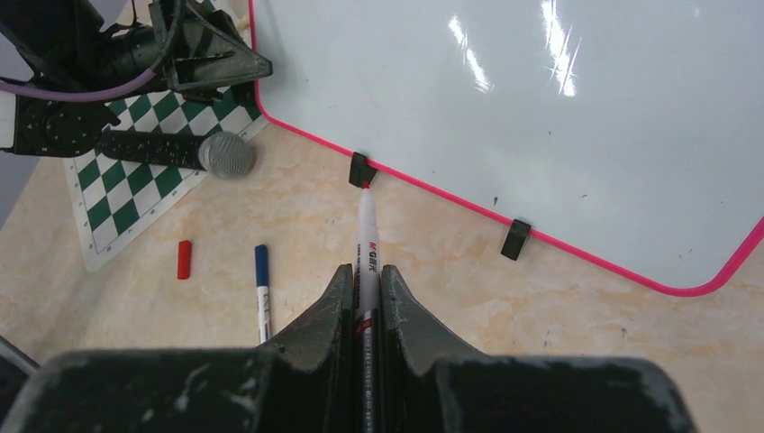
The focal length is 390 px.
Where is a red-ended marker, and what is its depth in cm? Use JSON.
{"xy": [184, 245], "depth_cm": 42.7}
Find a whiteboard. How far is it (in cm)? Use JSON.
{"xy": [563, 112], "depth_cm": 23.8}
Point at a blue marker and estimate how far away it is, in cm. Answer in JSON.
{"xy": [261, 250], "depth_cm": 38.6}
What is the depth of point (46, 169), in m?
0.58
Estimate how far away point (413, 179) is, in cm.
34.2
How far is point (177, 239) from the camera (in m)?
0.44
